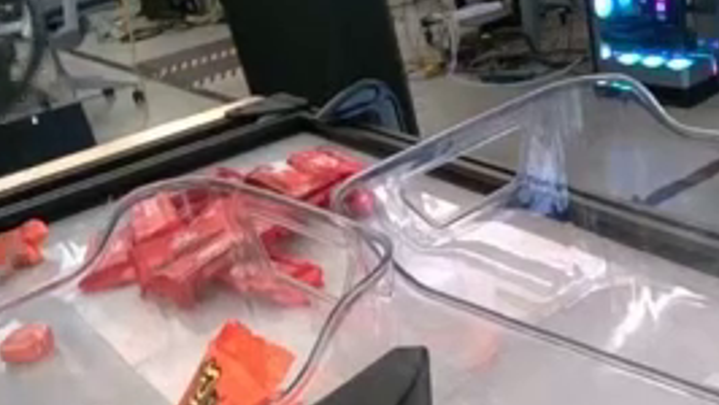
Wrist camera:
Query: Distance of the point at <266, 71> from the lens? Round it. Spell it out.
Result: three hundred forty centimetres
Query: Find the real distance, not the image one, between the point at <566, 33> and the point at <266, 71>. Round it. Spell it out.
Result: one hundred nineteen centimetres
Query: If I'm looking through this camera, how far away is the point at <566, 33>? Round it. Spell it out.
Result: three hundred fifty-one centimetres
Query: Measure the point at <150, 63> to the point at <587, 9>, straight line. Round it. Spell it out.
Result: two hundred twenty-six centimetres
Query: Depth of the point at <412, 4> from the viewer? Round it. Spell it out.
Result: three hundred sixty-nine centimetres
